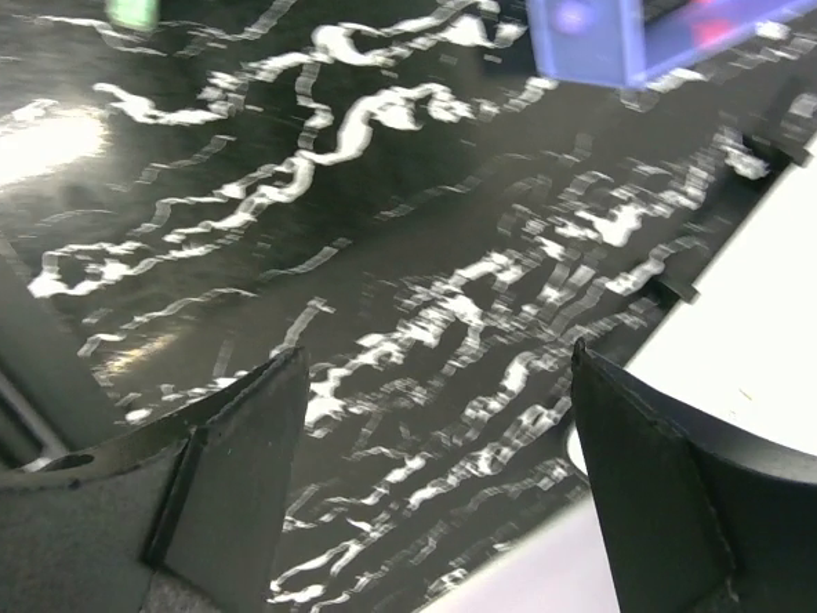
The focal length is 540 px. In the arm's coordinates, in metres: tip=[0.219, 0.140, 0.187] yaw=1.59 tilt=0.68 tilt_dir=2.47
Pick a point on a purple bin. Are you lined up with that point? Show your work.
Purple bin: at (592, 39)
Spot straight below the gripper: (291, 220)
Gap right in the image: about 0.156 m
Gap up in the image: about 0.093 m
Image right, in the arm's axes = (cos(yaw), sin(yaw)) = (cos(1.59), sin(1.59)) = (-0.019, 1.000)
Image up, in the arm's axes = (-sin(yaw), cos(yaw)) = (-1.000, -0.019)
Move = gap right * image right + gap up * image up = 0.156 * (-0.019, 1.000) + 0.093 * (-1.000, -0.019) = (-0.096, 0.154) m
Target = tip + move = (0.219, 0.140) + (-0.096, 0.154) = (0.123, 0.294) m
Distance to move = sqrt((-0.096)^2 + 0.154^2) = 0.181 m
Lined up (within 0.02 m)? 0.181 >= 0.02, so no
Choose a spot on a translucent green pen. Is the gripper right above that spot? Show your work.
Translucent green pen: at (131, 2)
Spot straight below the gripper: (291, 220)
Gap right in the image: about -0.060 m
Gap up in the image: about 0.103 m
Image right, in the arm's axes = (cos(yaw), sin(yaw)) = (cos(1.59), sin(1.59)) = (-0.019, 1.000)
Image up, in the arm's axes = (-sin(yaw), cos(yaw)) = (-1.000, -0.019)
Move = gap right * image right + gap up * image up = -0.060 * (-0.019, 1.000) + 0.103 * (-1.000, -0.019) = (-0.102, -0.062) m
Target = tip + move = (0.219, 0.140) + (-0.102, -0.062) = (0.117, 0.078) m
Distance to move = sqrt((-0.102)^2 + (-0.062)^2) = 0.119 m
Lined up (within 0.02 m)? 0.119 >= 0.02, so no
